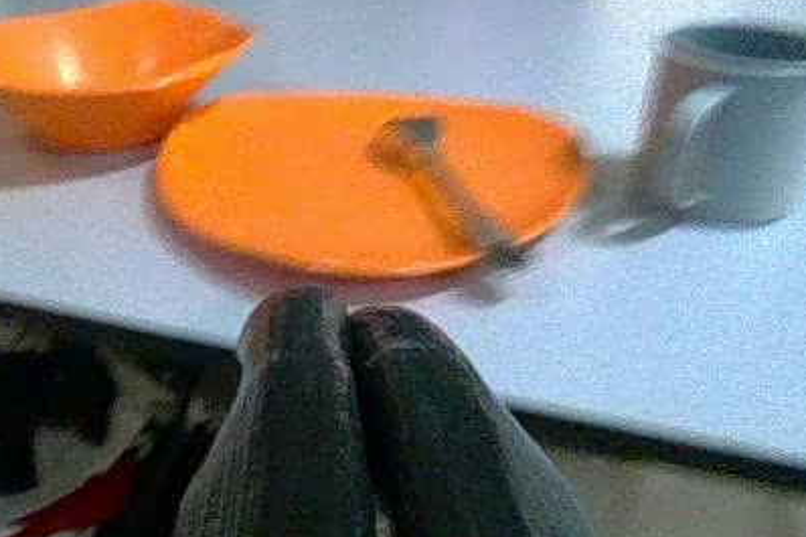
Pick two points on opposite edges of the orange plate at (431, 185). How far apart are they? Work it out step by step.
True span ≈ 21.0 cm
Edge pixels: (158, 185), (586, 185)
Apparent span = 586 - 158 = 428 px
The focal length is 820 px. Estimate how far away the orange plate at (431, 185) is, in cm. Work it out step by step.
Distance = focal length · true span / apparent span = 820 · 21.0 / 428 = 40.2 cm
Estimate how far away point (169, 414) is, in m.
1.001
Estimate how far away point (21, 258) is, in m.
0.382
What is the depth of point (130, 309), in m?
0.345
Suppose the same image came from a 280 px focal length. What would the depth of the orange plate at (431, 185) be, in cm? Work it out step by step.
Distance = focal length · true span / apparent span = 280 · 21.0 / 428 = 13.7 cm
